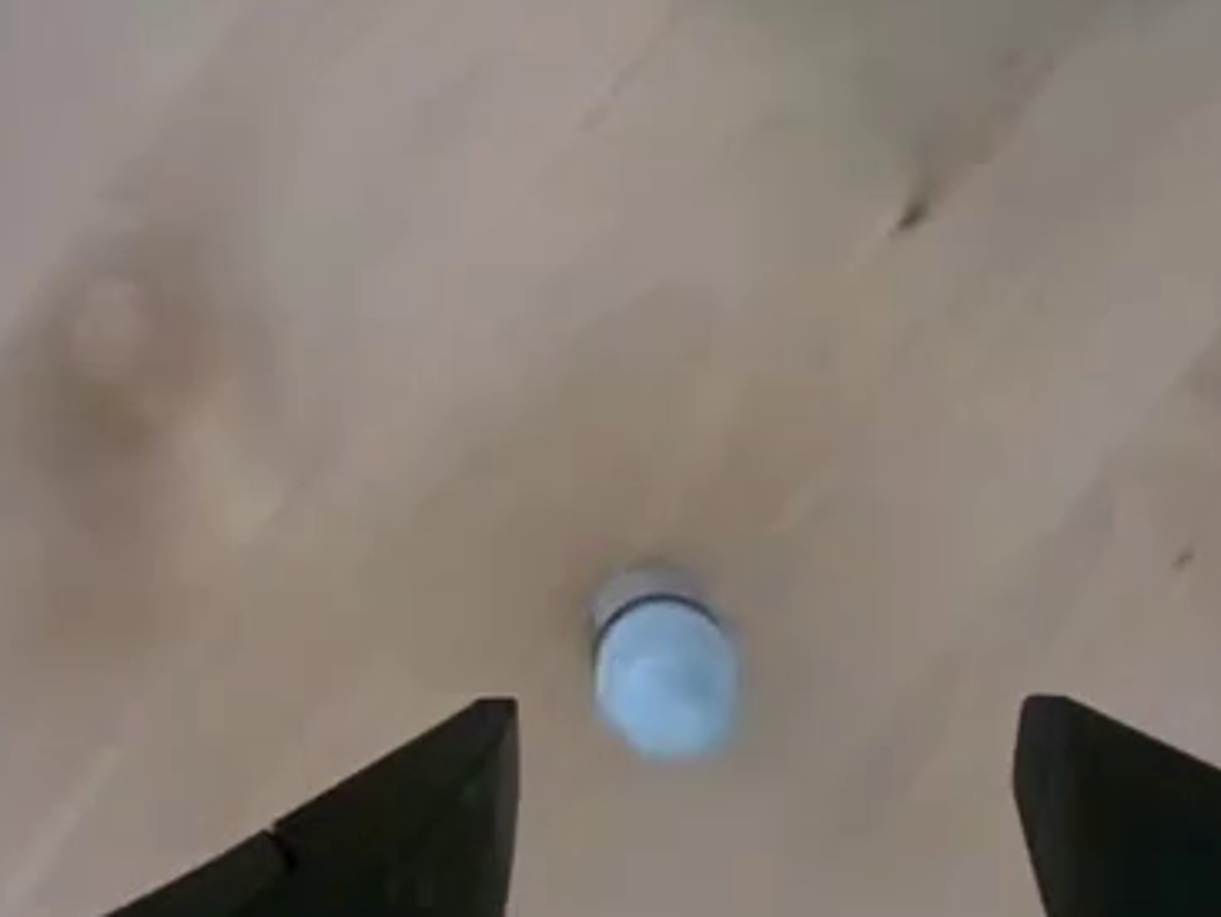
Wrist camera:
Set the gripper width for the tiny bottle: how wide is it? About 18 millimeters.
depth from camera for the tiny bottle It's roughly 139 millimeters from the lens.
